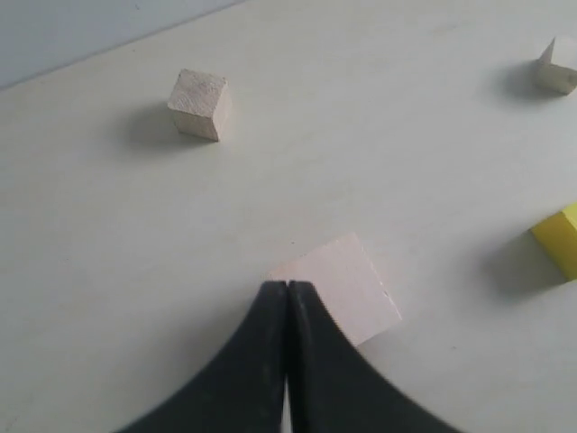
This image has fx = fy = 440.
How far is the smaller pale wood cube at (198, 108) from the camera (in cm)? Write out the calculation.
Actual size ≈ 6.6 cm
Opposite edges: (192, 134), (207, 73)
Apparent size = √((207 − 192)² + (134 − 73)²) = 63 px
Depth = focal length × actual size ÷ apparent size = 440 × 6.6 ÷ 63 = 46.1 cm
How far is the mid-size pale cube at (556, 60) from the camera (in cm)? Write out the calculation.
Actual size ≈ 5.6 cm
Opposite edges: (556, 38), (556, 90)
Apparent size = 90 − 38 = 52 px
Depth = focal length × actual size ÷ apparent size = 440 × 5.6 ÷ 52 = 47.4 cm
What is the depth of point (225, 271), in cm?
44.0
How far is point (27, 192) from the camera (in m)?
0.474
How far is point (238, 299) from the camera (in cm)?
43.0
